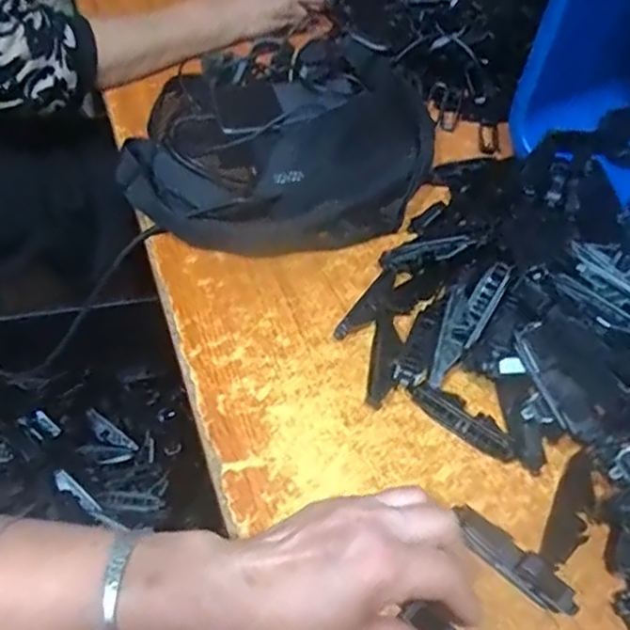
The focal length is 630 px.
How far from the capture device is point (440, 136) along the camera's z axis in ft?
2.08

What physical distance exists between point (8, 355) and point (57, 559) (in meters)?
0.61

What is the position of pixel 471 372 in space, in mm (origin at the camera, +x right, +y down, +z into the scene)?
(113, 42, 457)

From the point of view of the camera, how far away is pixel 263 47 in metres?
0.61

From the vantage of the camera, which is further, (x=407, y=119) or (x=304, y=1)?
(x=304, y=1)

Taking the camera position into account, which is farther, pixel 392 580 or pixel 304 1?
pixel 304 1

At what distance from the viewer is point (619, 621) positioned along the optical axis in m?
0.36

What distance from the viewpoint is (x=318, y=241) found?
52.9 centimetres

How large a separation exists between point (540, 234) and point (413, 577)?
12.32 inches

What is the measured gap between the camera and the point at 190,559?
0.997 ft

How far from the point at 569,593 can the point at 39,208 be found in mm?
701

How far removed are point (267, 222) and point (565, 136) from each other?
0.30 m

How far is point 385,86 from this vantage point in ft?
1.91

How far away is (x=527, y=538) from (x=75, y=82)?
56.0 centimetres

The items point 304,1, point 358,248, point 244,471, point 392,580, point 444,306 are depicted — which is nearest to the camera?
point 392,580

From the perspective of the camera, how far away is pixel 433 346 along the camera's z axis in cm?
44.6

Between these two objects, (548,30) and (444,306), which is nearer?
(444,306)

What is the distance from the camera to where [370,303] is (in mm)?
478

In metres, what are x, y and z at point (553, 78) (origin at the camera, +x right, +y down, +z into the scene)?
(0.219, -0.217, 0.578)

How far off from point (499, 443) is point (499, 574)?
8.1cm

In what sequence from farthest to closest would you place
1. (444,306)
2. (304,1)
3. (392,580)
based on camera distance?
(304,1)
(444,306)
(392,580)

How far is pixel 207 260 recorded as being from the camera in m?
0.51

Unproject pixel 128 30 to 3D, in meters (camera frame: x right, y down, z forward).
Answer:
(-0.187, -0.285, 0.632)
